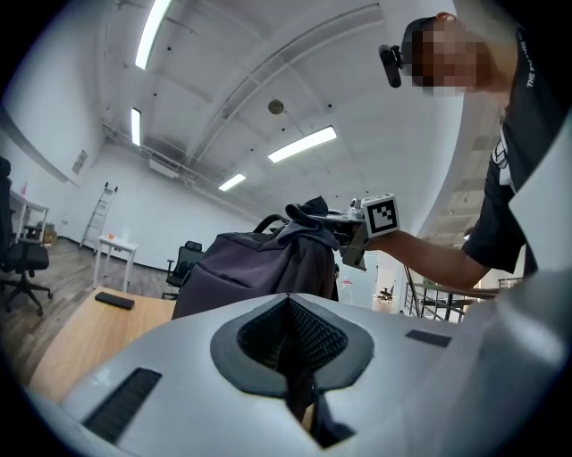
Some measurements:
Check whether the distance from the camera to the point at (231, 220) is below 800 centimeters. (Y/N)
Y.

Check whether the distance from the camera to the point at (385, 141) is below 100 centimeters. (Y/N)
N.

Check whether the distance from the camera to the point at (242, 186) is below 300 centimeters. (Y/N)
N.

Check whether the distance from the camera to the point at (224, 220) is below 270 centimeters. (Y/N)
N.

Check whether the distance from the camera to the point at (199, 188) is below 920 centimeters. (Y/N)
Y.

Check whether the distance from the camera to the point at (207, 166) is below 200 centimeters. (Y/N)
N.

